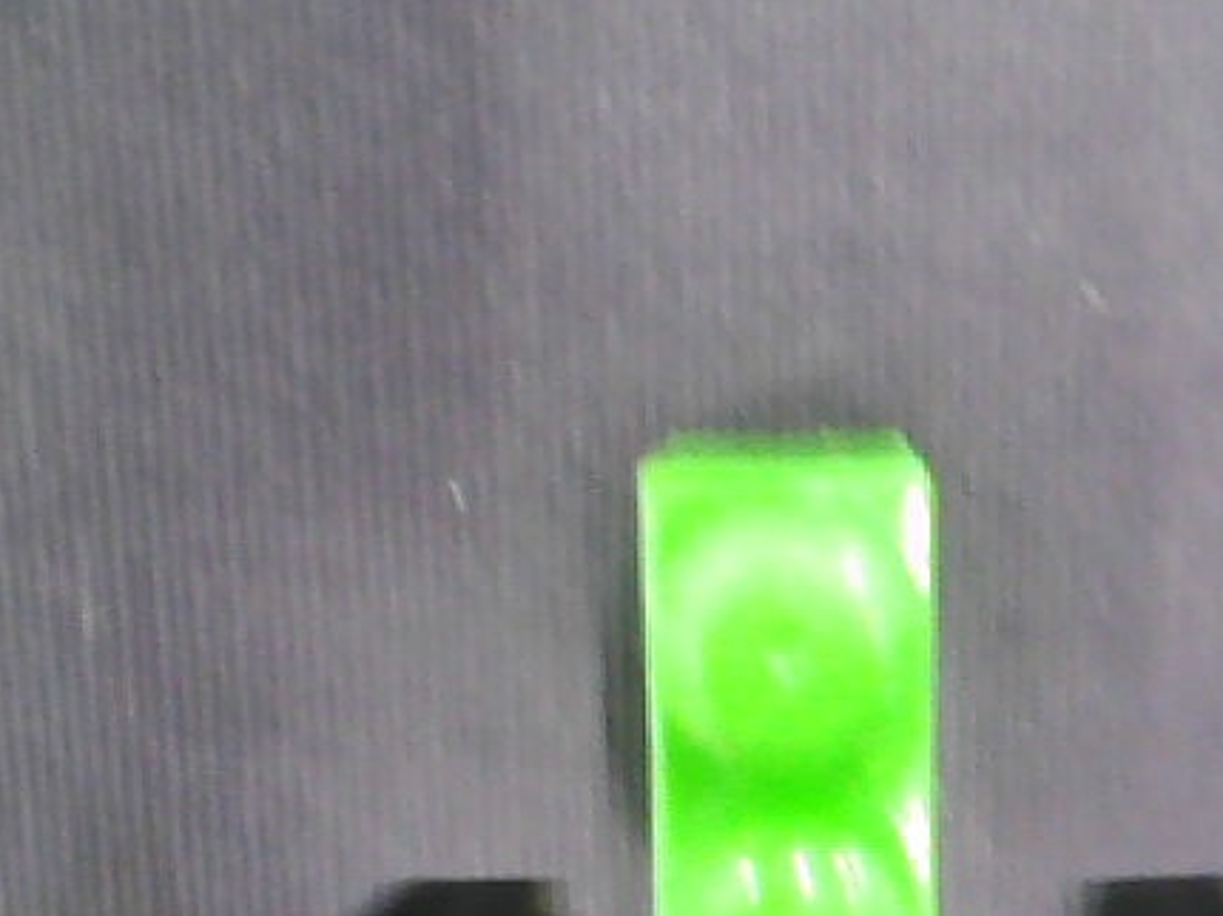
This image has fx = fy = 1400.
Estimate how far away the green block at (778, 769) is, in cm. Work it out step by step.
Real size ≈ 3.0 cm
Opposite edges: (653, 773), (935, 766)
Size in the image = √((935 - 653)² + (773 - 766)²) = 282 px
Distance from the camera = focal length · real size / size in the image = 1400 · 3.0 / 282 = 14.9 cm
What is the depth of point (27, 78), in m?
0.169
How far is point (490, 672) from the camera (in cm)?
18.1
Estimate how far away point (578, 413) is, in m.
0.174
